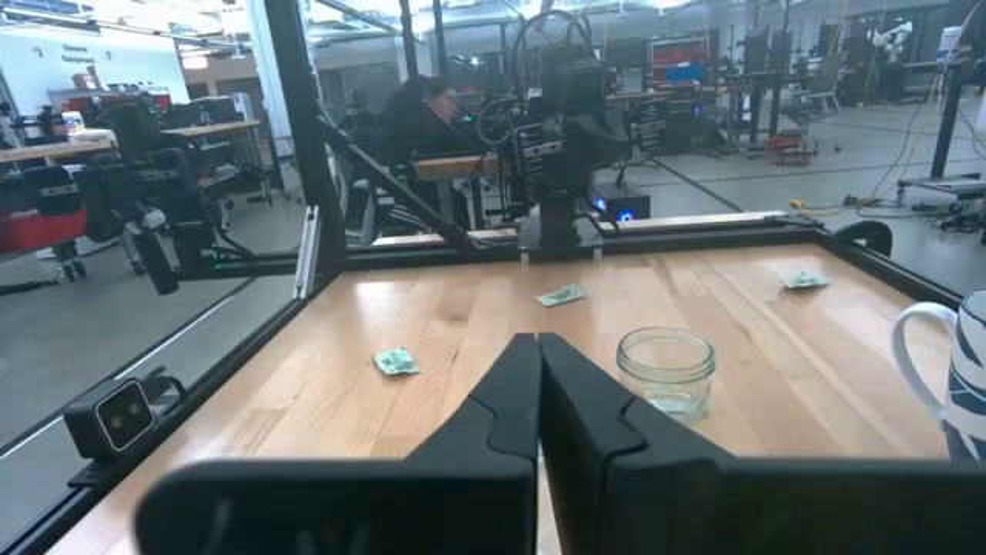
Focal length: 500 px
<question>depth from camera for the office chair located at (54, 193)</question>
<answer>Approximately 3.101 m.</answer>
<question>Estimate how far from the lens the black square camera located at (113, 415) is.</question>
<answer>Approximately 0.385 m.</answer>
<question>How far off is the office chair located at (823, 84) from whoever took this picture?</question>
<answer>Approximately 4.365 m.</answer>
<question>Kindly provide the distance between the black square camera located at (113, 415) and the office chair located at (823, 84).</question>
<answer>Approximately 5.408 m.</answer>
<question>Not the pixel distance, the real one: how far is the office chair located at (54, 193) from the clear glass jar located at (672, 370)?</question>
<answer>Approximately 4.010 m.</answer>
